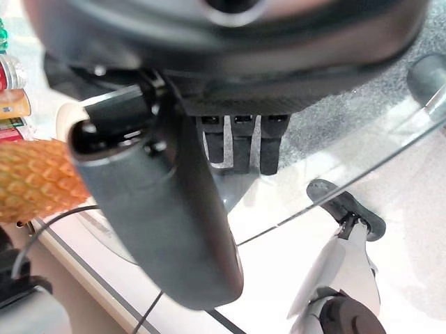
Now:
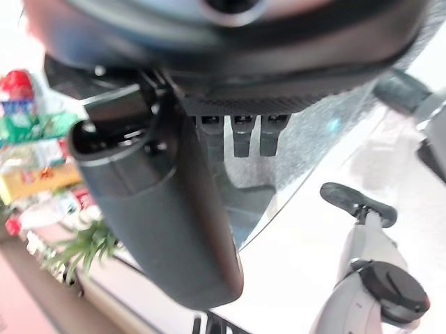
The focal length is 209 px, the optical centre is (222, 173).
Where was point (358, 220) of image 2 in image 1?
[342, 231]
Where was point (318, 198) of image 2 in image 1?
[305, 195]
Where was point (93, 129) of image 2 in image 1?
on the gripper
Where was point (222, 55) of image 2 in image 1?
on the gripper
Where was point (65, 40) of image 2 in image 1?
on the gripper
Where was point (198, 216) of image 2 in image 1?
on the gripper
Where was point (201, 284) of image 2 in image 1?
on the gripper
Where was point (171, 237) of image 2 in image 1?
on the gripper
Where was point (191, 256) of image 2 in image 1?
on the gripper
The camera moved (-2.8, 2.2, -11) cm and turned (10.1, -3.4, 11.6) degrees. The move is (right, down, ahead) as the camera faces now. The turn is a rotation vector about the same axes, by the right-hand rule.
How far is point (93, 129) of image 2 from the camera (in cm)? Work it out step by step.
Same point in image 1: it moves with the camera, so can't triangulate
Depth by eye ~ 5.4 cm
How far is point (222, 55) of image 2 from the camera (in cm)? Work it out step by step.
Same point in image 1: it moves with the camera, so can't triangulate
Depth by eye ~ 4.3 cm
